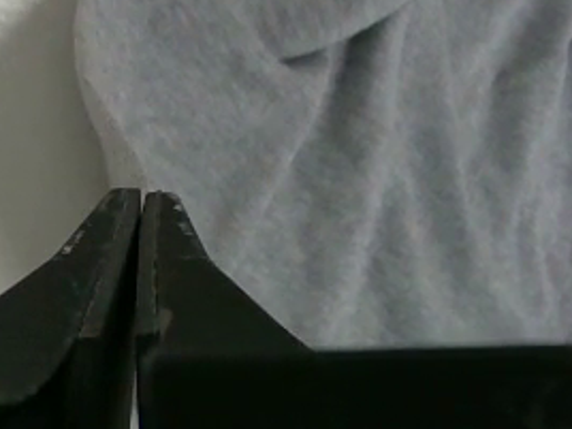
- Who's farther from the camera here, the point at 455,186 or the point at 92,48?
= point at 455,186
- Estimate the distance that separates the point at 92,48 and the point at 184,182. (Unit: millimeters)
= 52
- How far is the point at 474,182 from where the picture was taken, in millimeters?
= 362
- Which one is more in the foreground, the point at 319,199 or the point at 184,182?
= point at 184,182
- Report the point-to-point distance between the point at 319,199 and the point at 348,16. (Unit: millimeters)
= 66
